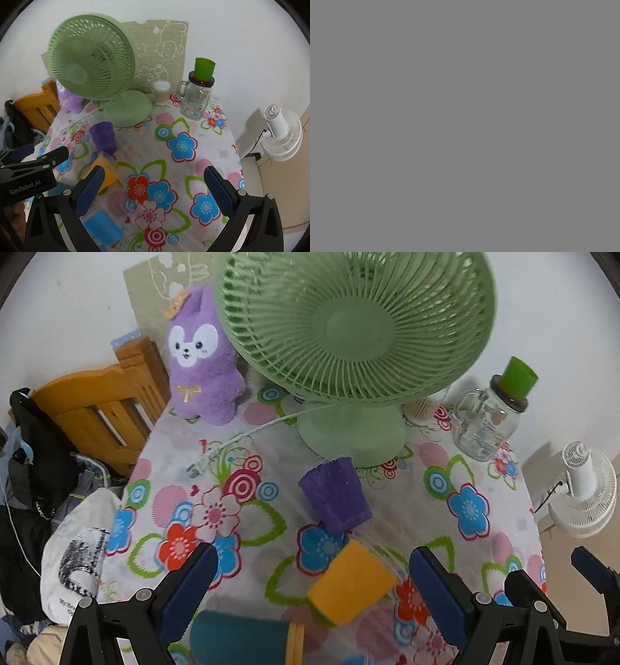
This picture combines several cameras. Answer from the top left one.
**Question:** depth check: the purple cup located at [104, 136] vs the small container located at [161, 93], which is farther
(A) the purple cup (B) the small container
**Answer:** B

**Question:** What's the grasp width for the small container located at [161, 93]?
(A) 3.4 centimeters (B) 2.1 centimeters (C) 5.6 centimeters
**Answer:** C

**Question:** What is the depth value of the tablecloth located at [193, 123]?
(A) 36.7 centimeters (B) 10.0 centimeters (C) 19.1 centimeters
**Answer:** A

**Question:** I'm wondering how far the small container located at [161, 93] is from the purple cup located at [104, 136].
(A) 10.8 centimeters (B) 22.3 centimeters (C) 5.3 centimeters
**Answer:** B

